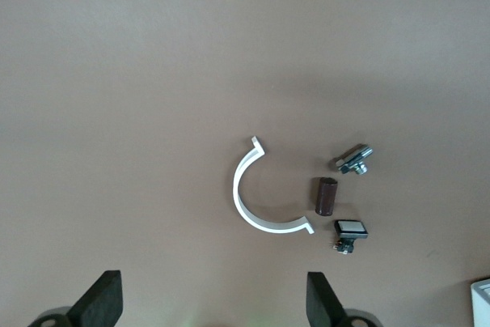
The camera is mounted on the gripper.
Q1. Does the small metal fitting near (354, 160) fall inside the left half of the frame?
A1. No.

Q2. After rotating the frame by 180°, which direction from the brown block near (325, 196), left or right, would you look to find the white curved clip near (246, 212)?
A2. Right.

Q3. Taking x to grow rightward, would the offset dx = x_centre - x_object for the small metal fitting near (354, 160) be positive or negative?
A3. Negative.

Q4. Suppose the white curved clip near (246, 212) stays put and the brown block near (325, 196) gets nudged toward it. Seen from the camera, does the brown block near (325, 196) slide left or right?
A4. Left.

